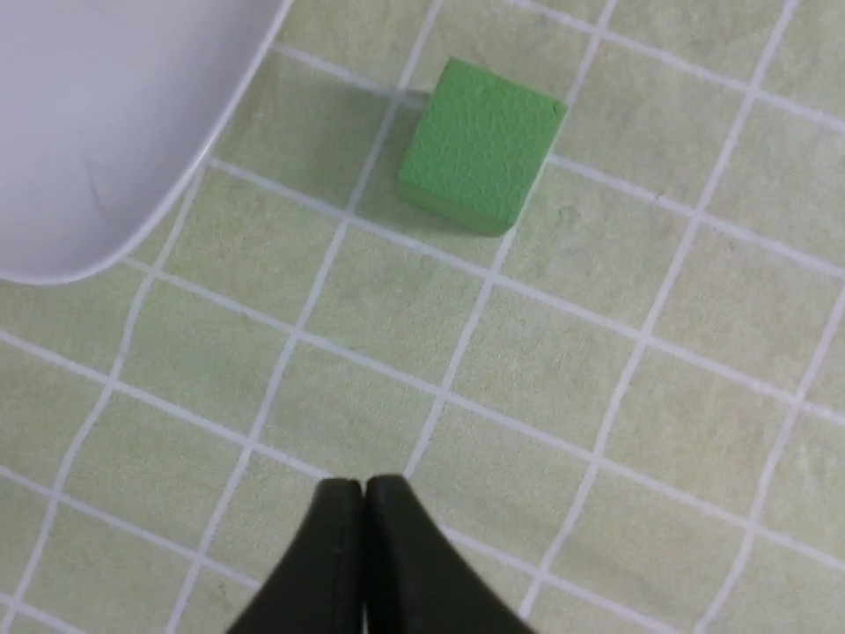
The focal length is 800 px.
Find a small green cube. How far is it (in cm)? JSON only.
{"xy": [488, 129], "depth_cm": 21.3}
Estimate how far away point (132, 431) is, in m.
0.26
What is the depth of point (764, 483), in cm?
24.0
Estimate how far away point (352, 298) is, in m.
0.25
